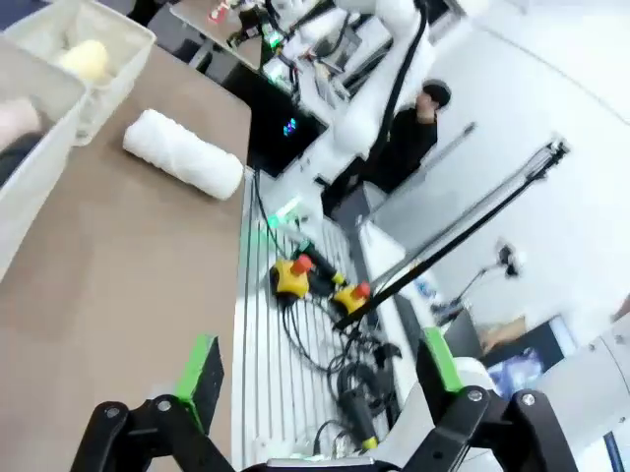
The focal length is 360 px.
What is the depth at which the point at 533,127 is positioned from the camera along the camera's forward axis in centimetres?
248.6

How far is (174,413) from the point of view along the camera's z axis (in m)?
0.094

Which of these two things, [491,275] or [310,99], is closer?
[310,99]

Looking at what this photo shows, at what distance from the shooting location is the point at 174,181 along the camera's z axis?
0.585 m

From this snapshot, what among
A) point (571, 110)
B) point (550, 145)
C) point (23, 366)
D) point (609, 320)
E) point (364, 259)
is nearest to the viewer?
point (23, 366)

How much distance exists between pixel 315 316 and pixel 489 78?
332.7cm

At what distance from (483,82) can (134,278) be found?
369.2 cm

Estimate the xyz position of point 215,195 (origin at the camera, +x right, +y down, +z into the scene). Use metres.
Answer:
(-0.174, -0.082, 0.614)

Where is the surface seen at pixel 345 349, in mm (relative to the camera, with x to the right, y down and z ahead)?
(80, 273, 871)

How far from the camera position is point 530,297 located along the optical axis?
6.694 feet

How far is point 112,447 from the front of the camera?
0.255 ft

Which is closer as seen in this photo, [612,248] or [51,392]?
[51,392]

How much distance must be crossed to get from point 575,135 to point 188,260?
2.880 m

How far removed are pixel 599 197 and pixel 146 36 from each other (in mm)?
2620

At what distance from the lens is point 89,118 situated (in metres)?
0.444

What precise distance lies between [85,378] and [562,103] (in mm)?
3317

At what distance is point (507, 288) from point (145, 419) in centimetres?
254.2

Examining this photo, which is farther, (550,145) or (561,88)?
(561,88)

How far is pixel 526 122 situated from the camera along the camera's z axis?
2.548 metres

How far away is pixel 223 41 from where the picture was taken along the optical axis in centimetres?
164.4

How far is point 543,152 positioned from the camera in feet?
1.884

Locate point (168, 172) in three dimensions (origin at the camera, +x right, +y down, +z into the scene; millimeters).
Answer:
(-248, -118, 572)

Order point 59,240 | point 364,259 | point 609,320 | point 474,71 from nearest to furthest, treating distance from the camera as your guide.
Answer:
point 59,240 < point 364,259 < point 609,320 < point 474,71
